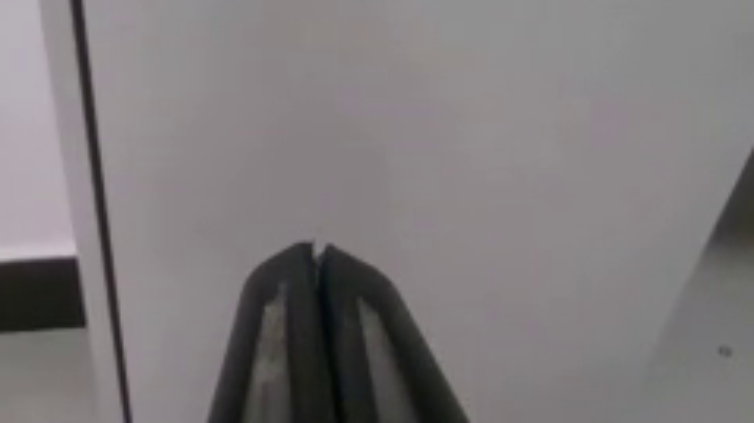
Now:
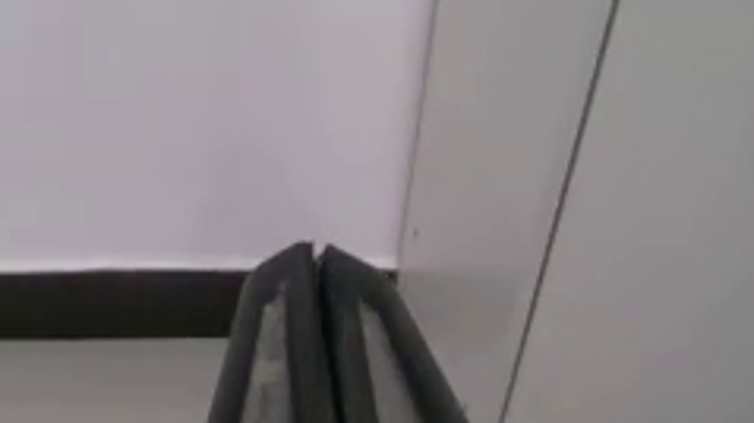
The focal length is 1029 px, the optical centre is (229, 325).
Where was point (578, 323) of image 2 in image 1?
[157, 390]
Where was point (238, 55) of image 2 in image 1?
out of view
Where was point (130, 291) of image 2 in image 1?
out of view
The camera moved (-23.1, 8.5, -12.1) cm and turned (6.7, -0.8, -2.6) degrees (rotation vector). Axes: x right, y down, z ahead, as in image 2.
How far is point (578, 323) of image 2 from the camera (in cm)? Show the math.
Same point in image 1: (157, 390)
Lens distortion: small
With the camera's turn undone = (157, 390) rotated by (-6.7, 0.8, 2.6) degrees = (165, 509)
Disparity in x = 165 - 578 = -413 px
Pixels from centre = 165 - 229 = -64 px
Depth = (focal length * move right - pixels from centre * move ahead) / disparity = (1029 * (-23.1) - (-64) * (-12.1)) / (-413) = (-23769.9 - 774.4) / (-413) = -24544.3 / (-413) = 59.4 cm
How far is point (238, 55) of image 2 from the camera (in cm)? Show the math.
Same point in image 1: out of view, so can't triangulate
Depth by eye ≈ 76.6 cm
